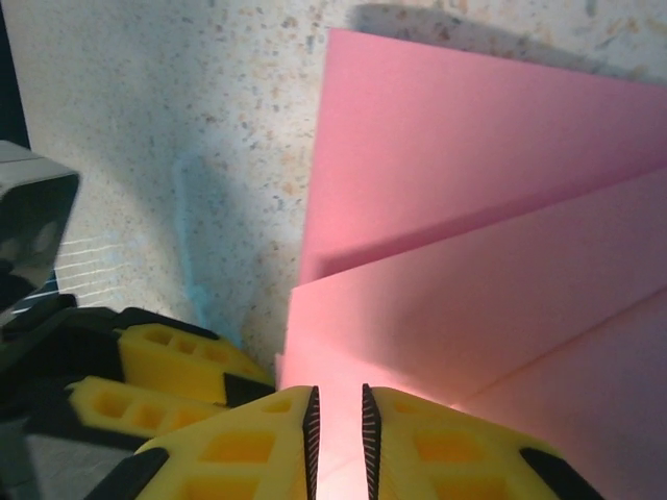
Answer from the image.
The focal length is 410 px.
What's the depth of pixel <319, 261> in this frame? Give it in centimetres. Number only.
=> 12.0
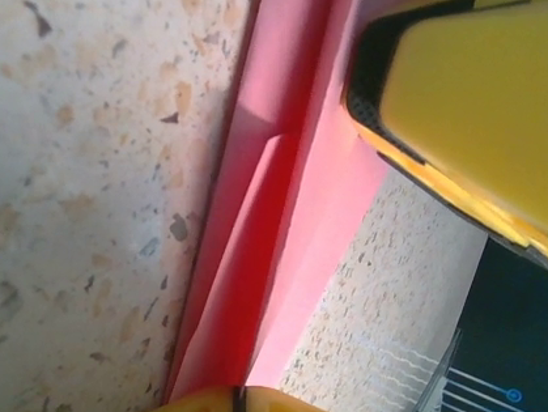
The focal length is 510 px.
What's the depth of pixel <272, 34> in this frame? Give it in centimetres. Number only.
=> 7.2
